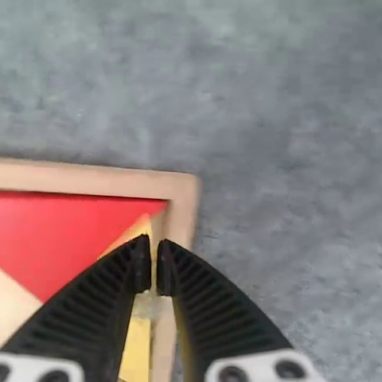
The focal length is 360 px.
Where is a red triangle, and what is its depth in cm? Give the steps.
Position in the image: (38, 231)
Endpoints: (37, 297), (42, 193)
Size in the image = √((42 − 37)² + (297 − 193)²) = 104 px
Real size ≈ 4.6 cm
Distance = focal length × real size ÷ size in the image = 360 × 4.6 ÷ 104 = 15.9 cm
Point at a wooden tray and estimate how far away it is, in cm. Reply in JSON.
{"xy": [62, 171], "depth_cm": 14.5}
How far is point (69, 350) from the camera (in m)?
0.079
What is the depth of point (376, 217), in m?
0.185
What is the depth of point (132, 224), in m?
0.153
